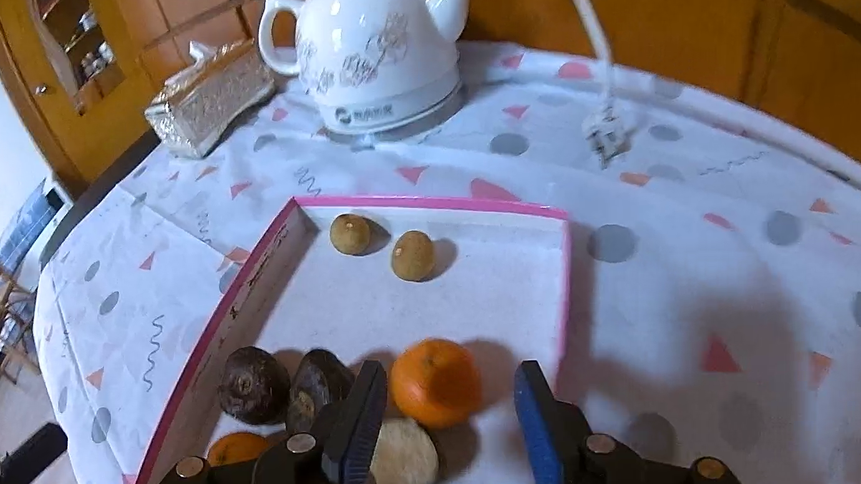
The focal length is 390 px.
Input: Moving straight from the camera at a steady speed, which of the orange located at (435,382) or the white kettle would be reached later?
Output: the white kettle
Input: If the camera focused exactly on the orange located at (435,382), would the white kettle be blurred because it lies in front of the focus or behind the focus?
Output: behind the focus
